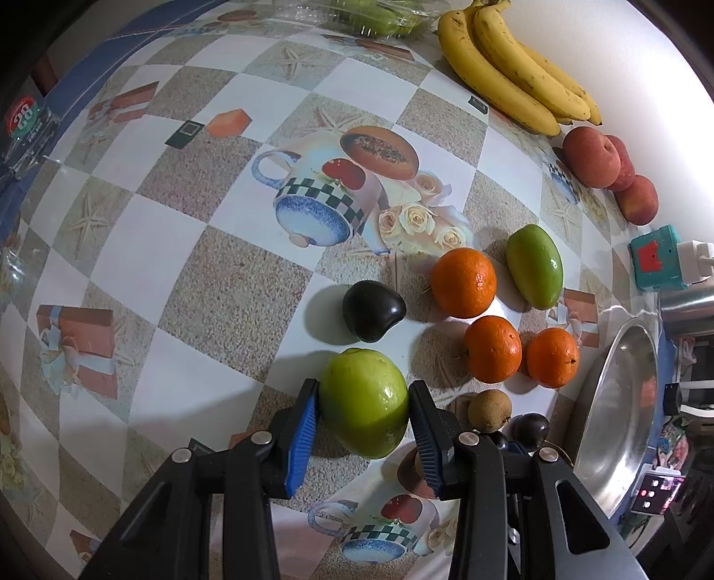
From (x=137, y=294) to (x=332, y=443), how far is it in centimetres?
13.2

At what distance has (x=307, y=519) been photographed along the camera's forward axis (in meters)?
0.118

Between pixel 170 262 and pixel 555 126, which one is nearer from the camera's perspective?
pixel 170 262

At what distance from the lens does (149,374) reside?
0.359 ft

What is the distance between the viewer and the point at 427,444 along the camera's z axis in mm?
82

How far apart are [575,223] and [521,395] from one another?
0.564 feet

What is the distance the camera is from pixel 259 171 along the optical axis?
0.134m

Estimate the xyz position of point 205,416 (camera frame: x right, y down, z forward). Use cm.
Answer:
(-7.8, 5.1, 11.5)

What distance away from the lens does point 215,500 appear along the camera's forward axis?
108 millimetres

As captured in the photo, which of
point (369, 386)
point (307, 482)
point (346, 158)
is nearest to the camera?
point (369, 386)

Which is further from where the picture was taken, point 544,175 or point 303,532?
point 544,175

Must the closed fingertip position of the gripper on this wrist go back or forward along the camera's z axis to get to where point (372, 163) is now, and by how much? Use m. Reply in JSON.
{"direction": "forward", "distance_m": 0.019}

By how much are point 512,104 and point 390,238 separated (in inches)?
7.98

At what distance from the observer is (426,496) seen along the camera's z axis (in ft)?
0.442

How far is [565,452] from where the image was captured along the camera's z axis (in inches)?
6.25

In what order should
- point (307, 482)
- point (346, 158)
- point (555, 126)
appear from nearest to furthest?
point (307, 482)
point (346, 158)
point (555, 126)

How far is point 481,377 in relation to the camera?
0.421ft

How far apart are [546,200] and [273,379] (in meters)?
0.247

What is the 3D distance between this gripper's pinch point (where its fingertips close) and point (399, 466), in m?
0.054

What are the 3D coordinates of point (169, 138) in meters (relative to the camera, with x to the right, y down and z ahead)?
(-0.128, -0.118, 0.121)

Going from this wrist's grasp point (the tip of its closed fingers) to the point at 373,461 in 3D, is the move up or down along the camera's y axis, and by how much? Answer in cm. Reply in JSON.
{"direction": "down", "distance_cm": 4.4}

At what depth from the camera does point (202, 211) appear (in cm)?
12.5

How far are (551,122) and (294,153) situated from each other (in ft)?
0.825

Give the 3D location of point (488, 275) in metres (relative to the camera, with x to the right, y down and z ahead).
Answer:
(0.062, -0.019, 0.124)

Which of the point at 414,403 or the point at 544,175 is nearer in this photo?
the point at 414,403

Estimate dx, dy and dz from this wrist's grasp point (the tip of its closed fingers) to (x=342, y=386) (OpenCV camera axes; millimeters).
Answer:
(-7, -7, -29)

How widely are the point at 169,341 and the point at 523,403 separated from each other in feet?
0.717
